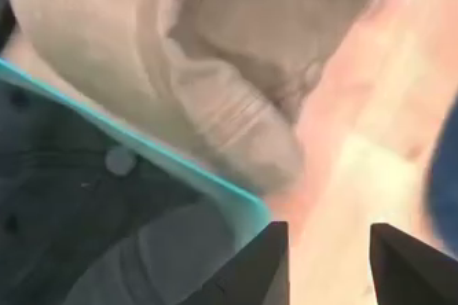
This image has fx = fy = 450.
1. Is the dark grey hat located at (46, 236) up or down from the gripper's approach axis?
Down
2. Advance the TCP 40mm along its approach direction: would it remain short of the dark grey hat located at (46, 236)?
Yes
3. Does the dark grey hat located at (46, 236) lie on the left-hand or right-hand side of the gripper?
Left
